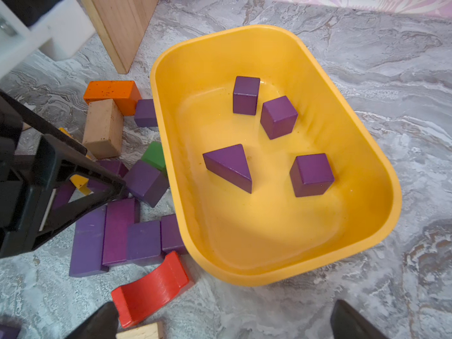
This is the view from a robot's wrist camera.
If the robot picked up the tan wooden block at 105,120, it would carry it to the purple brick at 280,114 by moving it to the right in the frame.
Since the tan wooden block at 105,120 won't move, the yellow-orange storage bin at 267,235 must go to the left in the image to meet it.
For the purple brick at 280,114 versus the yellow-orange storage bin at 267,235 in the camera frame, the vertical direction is up.
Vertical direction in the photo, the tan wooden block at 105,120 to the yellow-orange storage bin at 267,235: down.
